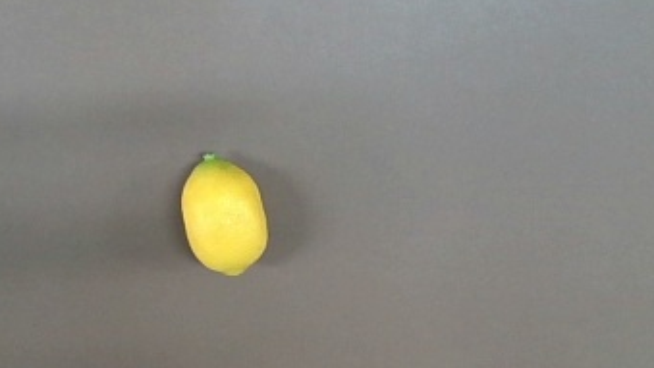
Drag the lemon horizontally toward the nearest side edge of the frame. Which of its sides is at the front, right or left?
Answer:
left
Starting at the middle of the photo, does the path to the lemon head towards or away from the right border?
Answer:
away from
